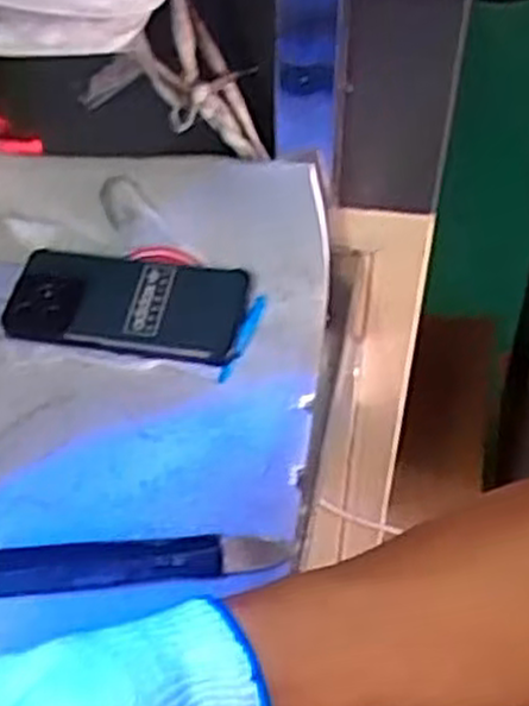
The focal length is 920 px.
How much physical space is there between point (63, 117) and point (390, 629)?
1.384ft

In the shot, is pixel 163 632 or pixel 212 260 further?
pixel 212 260

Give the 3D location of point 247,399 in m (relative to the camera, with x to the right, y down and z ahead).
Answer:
(-0.012, 0.030, 0.596)

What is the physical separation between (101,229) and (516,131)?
578 millimetres

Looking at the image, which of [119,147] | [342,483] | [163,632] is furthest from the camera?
[342,483]

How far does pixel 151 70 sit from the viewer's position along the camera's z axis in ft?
1.701

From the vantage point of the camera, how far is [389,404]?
823 millimetres

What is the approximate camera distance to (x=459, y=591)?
41.3 centimetres

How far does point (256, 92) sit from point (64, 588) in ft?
1.045

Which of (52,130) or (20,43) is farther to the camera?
(52,130)

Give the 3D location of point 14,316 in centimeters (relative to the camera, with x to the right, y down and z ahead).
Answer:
(-17.6, -2.6, 62.8)

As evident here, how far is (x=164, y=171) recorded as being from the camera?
661 millimetres

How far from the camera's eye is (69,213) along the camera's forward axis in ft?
2.214

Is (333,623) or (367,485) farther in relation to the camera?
(367,485)

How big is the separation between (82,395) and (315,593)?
23.8 centimetres

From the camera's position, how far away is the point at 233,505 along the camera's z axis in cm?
53.8

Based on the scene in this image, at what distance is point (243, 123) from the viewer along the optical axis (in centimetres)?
57.9

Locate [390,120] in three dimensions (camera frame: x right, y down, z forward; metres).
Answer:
(0.086, -0.161, 0.643)

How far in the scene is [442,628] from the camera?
41.1cm

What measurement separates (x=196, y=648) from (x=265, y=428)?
0.676ft

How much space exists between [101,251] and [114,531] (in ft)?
0.749

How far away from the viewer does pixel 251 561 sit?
519mm

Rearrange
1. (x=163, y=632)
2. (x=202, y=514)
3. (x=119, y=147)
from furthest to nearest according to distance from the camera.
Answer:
(x=119, y=147), (x=202, y=514), (x=163, y=632)
